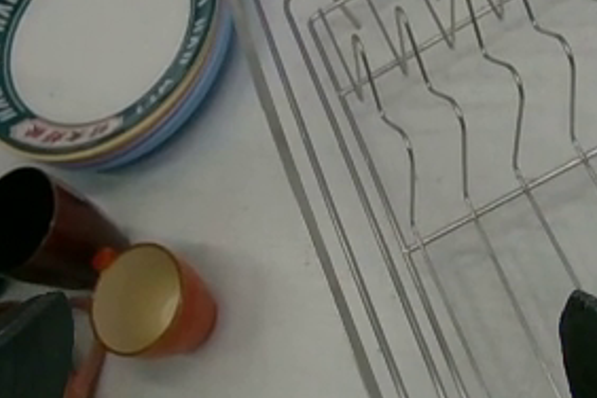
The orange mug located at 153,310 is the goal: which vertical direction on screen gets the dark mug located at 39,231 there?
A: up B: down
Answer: B
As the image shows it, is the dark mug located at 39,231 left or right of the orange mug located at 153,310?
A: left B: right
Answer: A
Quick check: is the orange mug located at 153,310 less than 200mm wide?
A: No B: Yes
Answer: B
